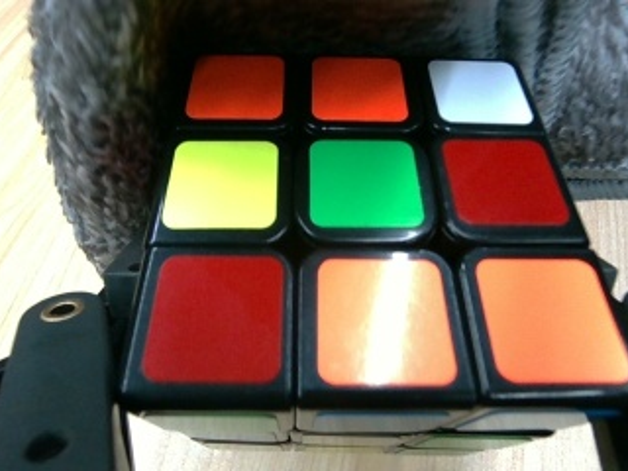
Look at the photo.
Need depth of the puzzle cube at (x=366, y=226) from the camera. about 2.7 in
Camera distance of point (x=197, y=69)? about 3.4 in
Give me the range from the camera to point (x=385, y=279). about 2.5 in
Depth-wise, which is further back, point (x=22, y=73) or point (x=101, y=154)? point (x=22, y=73)
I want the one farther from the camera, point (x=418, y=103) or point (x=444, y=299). point (x=418, y=103)
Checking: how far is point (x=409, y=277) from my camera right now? about 2.5 in
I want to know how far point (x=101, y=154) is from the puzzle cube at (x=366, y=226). about 2.3 in
